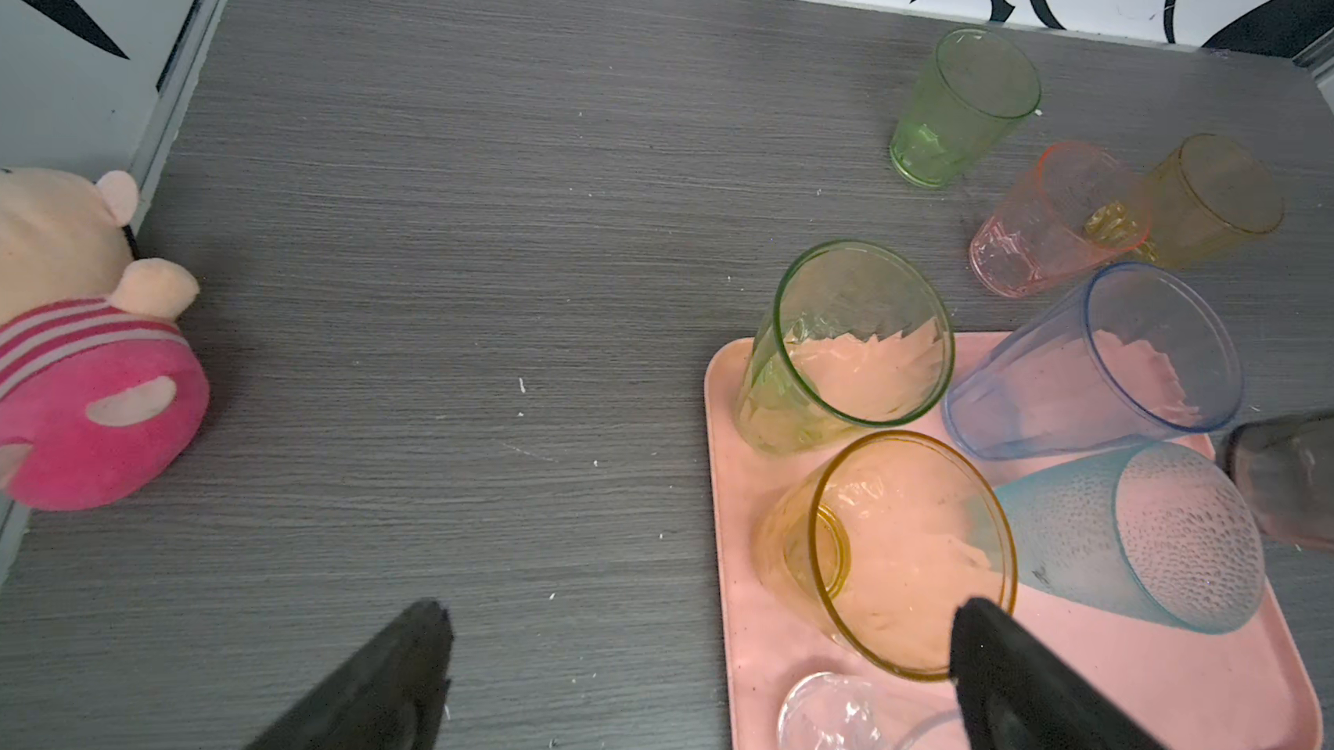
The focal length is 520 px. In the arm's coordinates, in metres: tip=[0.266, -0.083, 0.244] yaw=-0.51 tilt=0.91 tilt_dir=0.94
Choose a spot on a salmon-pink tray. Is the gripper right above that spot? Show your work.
Salmon-pink tray: pixel (1222, 697)
Spot straight below the gripper: (629, 610)
Offset right in the image: about 0.378 m
Offset up in the image: about -0.052 m
Image right, in the arm's axes = (cos(yaw), sin(yaw)) = (cos(-0.51), sin(-0.51)) = (0.873, -0.488)
Image up, in the arm's axes = (-sin(yaw), cos(yaw)) = (0.488, 0.873)
Move = offset right * image right + offset up * image up = 0.378 * (0.873, -0.488) + (-0.052) * (0.488, 0.873) = (0.305, -0.230) m
Target = tip + move = (0.266, -0.083) + (0.305, -0.230) = (0.571, -0.313) m
Length of the move = sqrt(0.305^2 + (-0.230)^2) = 0.382 m
Lined up (within 0.02 m)? 0.382 >= 0.02, so no
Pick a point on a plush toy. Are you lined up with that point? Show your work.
Plush toy: pixel (75, 414)
Spot straight below the gripper: (629, 610)
Offset right in the image: about -0.252 m
Offset up in the image: about 0.076 m
Image right, in the arm's axes = (cos(yaw), sin(yaw)) = (cos(-0.51), sin(-0.51)) = (0.873, -0.488)
Image up, in the arm's axes = (-sin(yaw), cos(yaw)) = (0.488, 0.873)
Move = offset right * image right + offset up * image up = -0.252 * (0.873, -0.488) + 0.076 * (0.488, 0.873) = (-0.183, 0.189) m
Target = tip + move = (0.266, -0.083) + (-0.183, 0.189) = (0.083, 0.106) m
Length of the move = sqrt((-0.183)^2 + 0.189^2) = 0.263 m
Lined up (within 0.02 m)? 0.263 >= 0.02, so no
